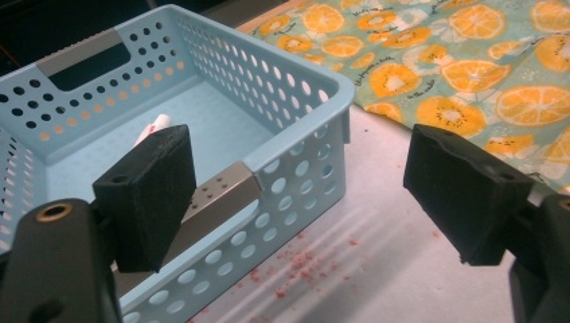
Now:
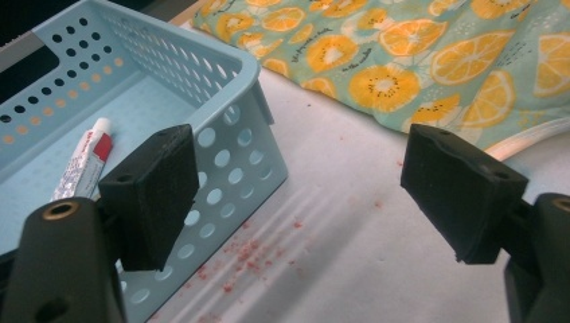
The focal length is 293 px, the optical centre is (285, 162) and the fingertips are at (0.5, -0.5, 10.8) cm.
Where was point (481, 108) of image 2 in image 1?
[566, 147]
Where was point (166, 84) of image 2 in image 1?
[225, 91]
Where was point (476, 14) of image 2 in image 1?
[541, 63]
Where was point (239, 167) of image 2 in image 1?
[312, 179]
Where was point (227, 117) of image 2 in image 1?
[316, 132]
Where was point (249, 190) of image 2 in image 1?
[312, 202]
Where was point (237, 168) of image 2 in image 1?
[309, 180]
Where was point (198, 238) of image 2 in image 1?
[261, 241]
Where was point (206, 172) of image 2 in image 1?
[286, 179]
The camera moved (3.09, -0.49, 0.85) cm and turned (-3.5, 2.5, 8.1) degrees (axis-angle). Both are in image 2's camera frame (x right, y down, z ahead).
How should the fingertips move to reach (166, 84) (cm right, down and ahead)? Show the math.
Match in image 1: (225, 91)
Lens distortion: small
Corrected for the turn = (225, 91) rotated by (3.5, -2.5, -8.1) degrees = (200, 81)
Disparity in x = 200 - 166 = 34 px
Pixels from centre = 200 - 285 = -85 px
Depth = (focal length * move right - pixels from centre * move ahead) / disparity = (293 * 3.09 - (-85) * 0.85) / 34 = (905.37 - (-72.25)) / 34 = 977.62 / 34 = 28.8 cm
Right of the camera ~ -11.8 cm
Down from the camera ~ -7.7 cm
From the fingertips = (right, down, depth) - fingertips = (-11.8, -7.7, 28.8) - (0.5, -0.5, 10.8) = (-12.3, -7.2, 18.0) cm
Between the fingers? no
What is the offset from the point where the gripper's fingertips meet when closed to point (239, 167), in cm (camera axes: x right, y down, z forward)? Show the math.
Match in image 1: (312, 179)
Lens distortion: small
Corrected for the turn = (312, 179) rotated by (3.5, -2.5, -8.1) degrees = (300, 158)
Disparity in x = 300 - 239 = 61 px
Pixels from centre = 300 - 285 = 15 px
Depth = (focal length * move right - pixels from centre * move ahead) / disparity = (293 * 3.09 - 15 * 0.85) / 61 = (905.37 - 12.75) / 61 = 892.62 / 61 = 14.6 cm
Right of the camera = (x - centre x) * depth / focal length = (239 - 285) * 14.6 / 293 = -2.3 cm
Down from the camera = (y - centre y) * depth / focal length = (167 - 162) * 14.6 / 293 = 0.2 cm
From the fingertips = (right, down, depth) - fingertips = (-2.3, 0.2, 14.6) - (0.5, -0.5, 10.8) = (-2.8, 0.7, 3.8) cm
Between the fingers? no
